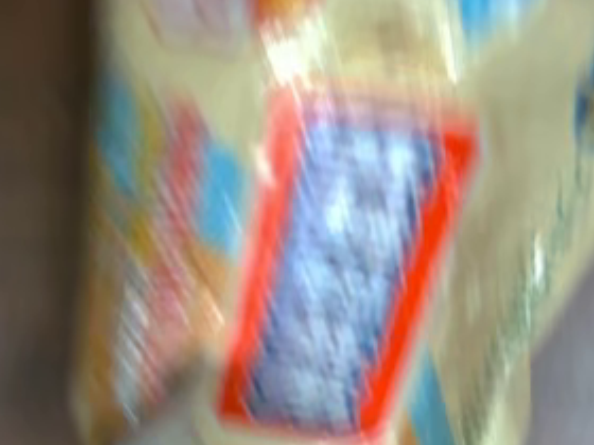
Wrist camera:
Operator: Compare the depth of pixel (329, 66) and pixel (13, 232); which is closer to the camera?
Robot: Between pixel (329, 66) and pixel (13, 232), the lens is nearest to pixel (329, 66).
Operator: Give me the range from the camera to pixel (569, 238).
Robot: The picture puts pixel (569, 238) at a depth of 178 mm.
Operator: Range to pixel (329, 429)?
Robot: The camera sees pixel (329, 429) at a depth of 193 mm.
